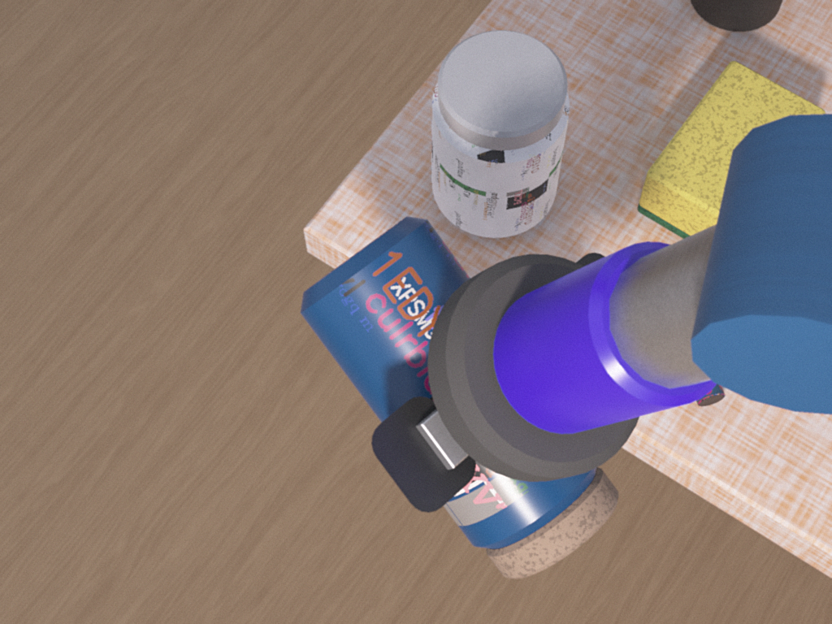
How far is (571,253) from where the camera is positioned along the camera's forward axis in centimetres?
71.0

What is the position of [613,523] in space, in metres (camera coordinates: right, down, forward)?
(0.228, 0.245, 1.558)

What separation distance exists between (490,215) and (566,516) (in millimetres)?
205

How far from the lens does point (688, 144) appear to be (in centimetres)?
69.1

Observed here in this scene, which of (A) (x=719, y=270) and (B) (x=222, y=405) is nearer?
(A) (x=719, y=270)

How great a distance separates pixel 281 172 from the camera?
1.764 meters

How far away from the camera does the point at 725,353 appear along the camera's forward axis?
344mm

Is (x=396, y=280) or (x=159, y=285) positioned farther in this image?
(x=159, y=285)

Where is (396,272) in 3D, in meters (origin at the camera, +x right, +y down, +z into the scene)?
(-0.008, -0.015, 0.519)

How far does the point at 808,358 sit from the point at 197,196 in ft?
4.845

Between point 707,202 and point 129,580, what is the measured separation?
1045mm

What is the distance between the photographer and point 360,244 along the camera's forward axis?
713mm

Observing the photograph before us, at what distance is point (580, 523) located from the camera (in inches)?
20.85

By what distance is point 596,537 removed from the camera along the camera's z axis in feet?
5.088

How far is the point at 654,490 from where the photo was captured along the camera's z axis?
5.165 ft

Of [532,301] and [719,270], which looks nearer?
[719,270]

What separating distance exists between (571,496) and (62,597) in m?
1.128

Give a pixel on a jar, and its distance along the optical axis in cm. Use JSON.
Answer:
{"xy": [498, 132], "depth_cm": 62.4}
